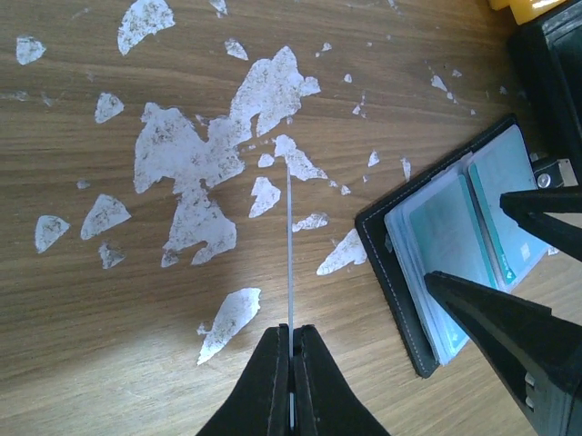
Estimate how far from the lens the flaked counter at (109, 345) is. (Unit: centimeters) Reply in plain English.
Depth: 12.6 centimeters.
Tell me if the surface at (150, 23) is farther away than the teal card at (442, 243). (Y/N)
N
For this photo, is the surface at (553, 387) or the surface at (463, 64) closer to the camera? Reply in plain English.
I'd say the surface at (553, 387).
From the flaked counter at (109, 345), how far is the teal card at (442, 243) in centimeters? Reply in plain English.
Roughly 16.6 centimeters.
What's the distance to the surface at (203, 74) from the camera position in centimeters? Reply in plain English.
Somewhere near 14.1 centimeters.
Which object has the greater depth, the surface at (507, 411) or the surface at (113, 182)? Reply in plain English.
That's the surface at (507, 411).
